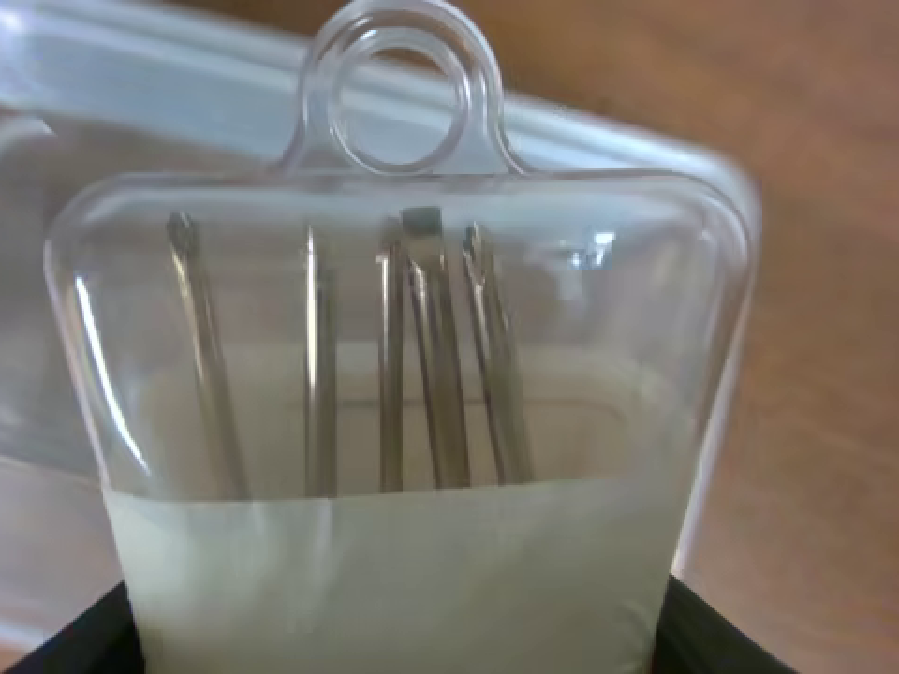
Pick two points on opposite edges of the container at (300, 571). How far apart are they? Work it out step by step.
Actual size ≈ 30.5 cm
Edges: (62, 336), (735, 336)
Size in the image = 735 - 62 = 673 px
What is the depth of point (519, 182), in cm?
27.0
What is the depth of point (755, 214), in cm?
27.4
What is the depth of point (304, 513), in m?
0.063
